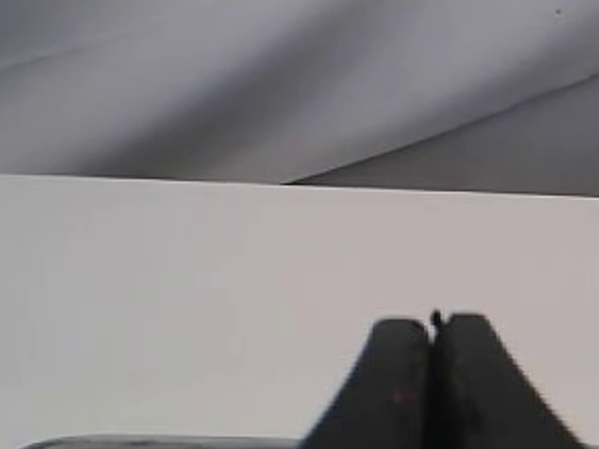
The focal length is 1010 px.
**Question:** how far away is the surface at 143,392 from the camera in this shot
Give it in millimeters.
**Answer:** 506

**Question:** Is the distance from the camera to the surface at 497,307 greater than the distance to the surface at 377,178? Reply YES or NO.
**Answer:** NO

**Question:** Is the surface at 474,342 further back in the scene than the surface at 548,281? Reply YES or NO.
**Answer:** NO

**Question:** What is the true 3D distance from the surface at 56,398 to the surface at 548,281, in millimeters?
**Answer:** 280

